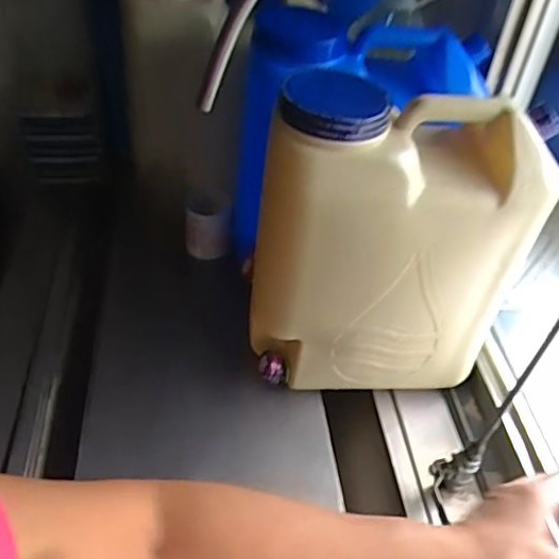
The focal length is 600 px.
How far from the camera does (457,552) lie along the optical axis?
38.8 centimetres

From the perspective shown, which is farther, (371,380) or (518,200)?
(371,380)

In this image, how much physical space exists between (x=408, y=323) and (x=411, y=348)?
2.06 inches

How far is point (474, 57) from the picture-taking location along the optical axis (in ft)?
2.706

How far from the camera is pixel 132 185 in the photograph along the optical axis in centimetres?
117.7

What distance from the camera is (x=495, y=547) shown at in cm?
39.3

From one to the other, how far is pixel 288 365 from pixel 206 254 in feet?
1.091

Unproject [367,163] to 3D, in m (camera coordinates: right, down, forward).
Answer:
(0.087, -0.116, 0.599)

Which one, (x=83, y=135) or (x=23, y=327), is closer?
(x=83, y=135)

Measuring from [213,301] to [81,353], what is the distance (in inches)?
15.75

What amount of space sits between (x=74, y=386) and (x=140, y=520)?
1.247 m

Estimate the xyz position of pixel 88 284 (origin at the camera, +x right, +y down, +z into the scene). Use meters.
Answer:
(-0.451, 0.011, 1.413)

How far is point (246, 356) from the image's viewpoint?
1392 millimetres

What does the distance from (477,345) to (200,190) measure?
1.909 ft

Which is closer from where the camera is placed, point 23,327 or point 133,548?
point 133,548

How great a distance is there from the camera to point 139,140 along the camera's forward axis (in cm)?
106.6

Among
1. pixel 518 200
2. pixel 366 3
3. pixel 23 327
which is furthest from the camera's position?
pixel 23 327

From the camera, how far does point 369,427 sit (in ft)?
2.891

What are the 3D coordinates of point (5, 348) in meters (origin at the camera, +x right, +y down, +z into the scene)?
(-0.698, 0.175, 1.518)

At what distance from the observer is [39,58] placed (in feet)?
3.652

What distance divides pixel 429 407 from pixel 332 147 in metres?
0.470

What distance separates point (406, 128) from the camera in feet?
2.139

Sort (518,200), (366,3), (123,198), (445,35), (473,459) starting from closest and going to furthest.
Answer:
(518,200)
(473,459)
(445,35)
(366,3)
(123,198)
